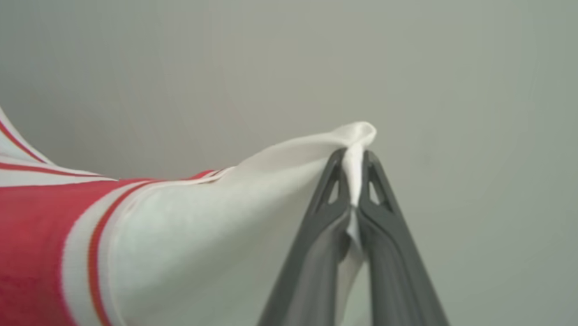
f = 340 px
The depth of the surface at (x=236, y=33) exceeds that of the surface at (x=489, y=98) by 7 centimetres.
The range from the camera to the surface at (x=549, y=299) is 36 centimetres.
Of the surface at (x=173, y=65) and the surface at (x=554, y=68), the more distant from the viewpoint is the surface at (x=173, y=65).
The camera sees the surface at (x=388, y=15) at a depth of 32 centimetres.
The estimated depth of the surface at (x=465, y=84) from the camera is 32 centimetres.
The distance of the surface at (x=388, y=15) from the surface at (x=465, y=84) is about 11 centimetres.
